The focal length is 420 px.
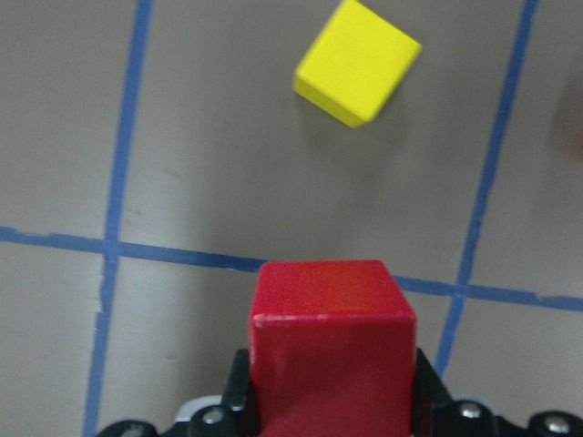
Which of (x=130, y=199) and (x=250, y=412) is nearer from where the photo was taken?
(x=250, y=412)

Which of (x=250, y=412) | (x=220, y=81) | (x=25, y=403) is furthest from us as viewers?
(x=25, y=403)

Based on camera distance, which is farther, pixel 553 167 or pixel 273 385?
pixel 553 167

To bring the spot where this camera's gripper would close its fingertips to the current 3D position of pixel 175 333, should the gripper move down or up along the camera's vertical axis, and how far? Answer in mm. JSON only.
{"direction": "down", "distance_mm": 21}

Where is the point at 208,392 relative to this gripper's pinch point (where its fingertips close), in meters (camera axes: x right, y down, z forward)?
(-0.073, 0.065, 0.138)

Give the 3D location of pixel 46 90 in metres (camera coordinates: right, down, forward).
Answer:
(-0.158, -0.083, 0.270)

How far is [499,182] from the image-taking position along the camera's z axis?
11.30 inches

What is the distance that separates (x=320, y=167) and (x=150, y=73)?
0.124 m

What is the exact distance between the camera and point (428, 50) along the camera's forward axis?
0.275 metres

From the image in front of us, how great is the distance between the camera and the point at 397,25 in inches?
10.71

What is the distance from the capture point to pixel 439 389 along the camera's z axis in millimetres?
124

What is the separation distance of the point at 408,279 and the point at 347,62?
15.1 centimetres

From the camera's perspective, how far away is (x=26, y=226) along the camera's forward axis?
0.280 meters

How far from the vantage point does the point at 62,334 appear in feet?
0.951

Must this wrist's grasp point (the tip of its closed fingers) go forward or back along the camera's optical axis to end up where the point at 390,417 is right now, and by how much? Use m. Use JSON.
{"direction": "back", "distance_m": 0.027}

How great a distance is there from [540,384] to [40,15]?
1.387 feet

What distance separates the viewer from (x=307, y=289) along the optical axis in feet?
0.473

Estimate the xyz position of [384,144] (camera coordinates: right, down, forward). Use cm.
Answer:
(6.0, -5.1, 28.1)

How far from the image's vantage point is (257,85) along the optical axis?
0.274 metres

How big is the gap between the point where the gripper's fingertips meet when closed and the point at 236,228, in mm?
144

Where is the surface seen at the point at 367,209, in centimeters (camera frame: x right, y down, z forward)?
(5.0, -0.7, 28.6)

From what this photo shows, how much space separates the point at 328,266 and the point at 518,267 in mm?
195

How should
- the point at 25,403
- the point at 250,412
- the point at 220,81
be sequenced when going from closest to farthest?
1. the point at 250,412
2. the point at 220,81
3. the point at 25,403

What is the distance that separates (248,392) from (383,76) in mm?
174

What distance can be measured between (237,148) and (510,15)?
0.649 ft

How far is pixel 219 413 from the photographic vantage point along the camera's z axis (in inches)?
4.41
